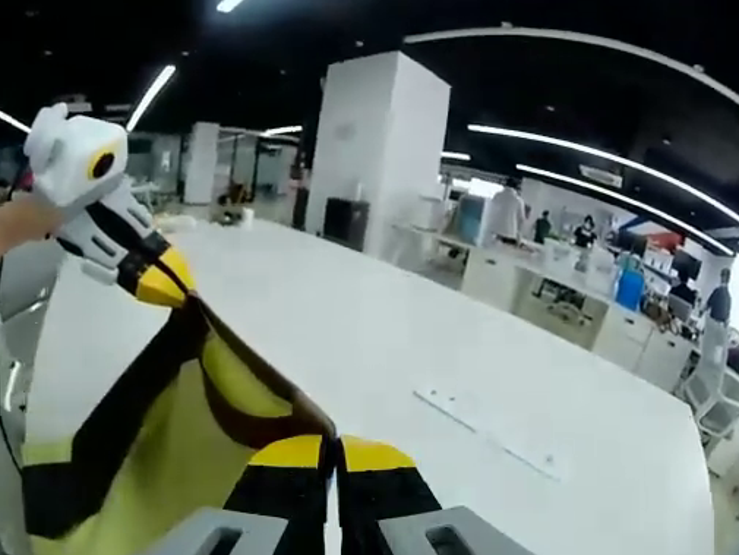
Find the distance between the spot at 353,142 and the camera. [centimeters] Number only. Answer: 293.7
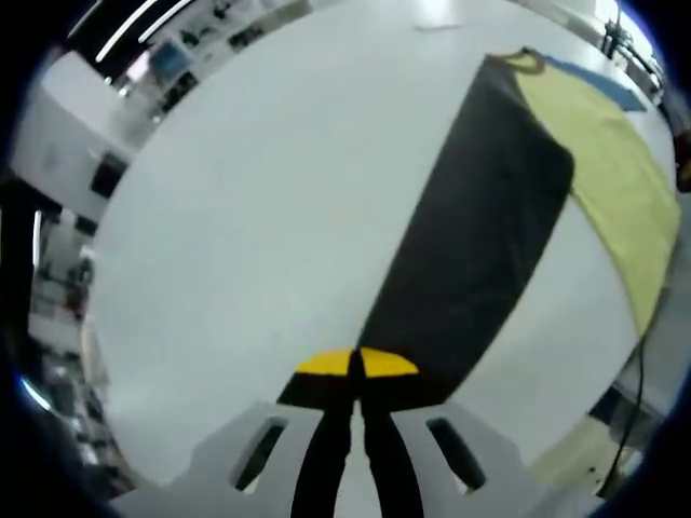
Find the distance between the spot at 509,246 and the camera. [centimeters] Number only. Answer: 15.4
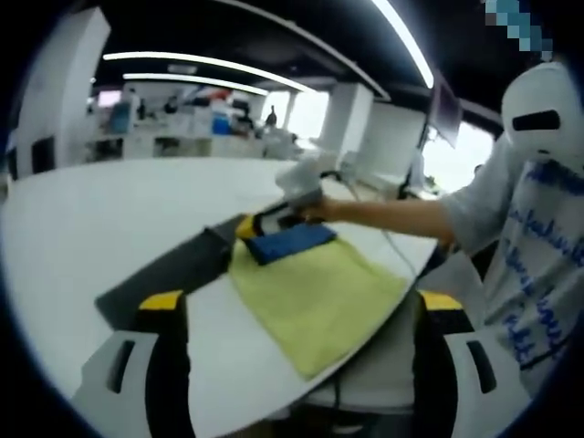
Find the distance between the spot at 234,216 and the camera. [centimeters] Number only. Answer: 52.8
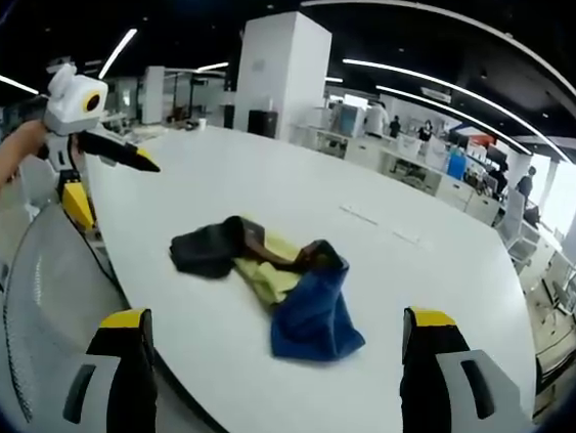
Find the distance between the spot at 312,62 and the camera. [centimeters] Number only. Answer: 268.3
